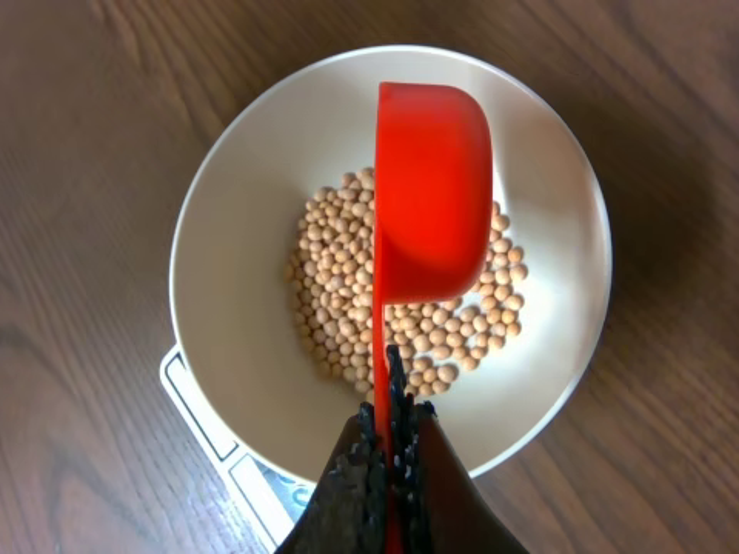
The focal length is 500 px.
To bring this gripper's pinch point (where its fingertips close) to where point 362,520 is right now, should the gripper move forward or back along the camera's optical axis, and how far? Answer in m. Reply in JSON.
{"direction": "back", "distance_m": 0.032}

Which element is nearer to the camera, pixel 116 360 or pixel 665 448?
pixel 665 448

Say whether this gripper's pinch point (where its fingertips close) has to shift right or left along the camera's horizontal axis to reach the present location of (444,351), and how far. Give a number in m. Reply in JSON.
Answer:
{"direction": "right", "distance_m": 0.032}

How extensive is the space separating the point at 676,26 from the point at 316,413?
0.880ft

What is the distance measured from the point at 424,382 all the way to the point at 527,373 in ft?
0.17

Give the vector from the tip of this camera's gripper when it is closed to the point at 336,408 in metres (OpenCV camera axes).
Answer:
(-0.016, 0.025, 0.131)

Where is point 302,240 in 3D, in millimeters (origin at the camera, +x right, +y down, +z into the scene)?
(-33, -18, 246)

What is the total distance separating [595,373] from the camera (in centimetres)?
24.4

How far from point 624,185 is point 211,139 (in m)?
0.25

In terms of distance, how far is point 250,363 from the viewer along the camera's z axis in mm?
217

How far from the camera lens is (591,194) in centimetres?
16.0

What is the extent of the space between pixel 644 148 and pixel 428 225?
203 millimetres

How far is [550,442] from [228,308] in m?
0.17

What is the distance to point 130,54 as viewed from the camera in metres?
0.37

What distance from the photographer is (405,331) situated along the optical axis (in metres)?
0.23

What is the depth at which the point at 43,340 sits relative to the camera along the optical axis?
0.35m

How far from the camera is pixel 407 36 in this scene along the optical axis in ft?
0.99

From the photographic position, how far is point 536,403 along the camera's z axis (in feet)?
0.55

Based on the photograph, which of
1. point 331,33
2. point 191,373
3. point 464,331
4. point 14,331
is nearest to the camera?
point 191,373

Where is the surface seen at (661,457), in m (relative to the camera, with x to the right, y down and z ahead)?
(0.137, 0.085, 0.230)

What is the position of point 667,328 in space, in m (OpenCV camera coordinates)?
(0.144, 0.025, 0.238)

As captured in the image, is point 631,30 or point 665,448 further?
point 631,30

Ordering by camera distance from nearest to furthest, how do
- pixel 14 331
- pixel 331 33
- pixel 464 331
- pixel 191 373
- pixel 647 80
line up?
pixel 191 373, pixel 464 331, pixel 647 80, pixel 331 33, pixel 14 331

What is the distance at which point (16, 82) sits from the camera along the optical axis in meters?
0.40

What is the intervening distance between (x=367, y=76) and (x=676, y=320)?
0.18 metres

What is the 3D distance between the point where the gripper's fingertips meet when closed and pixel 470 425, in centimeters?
10.6
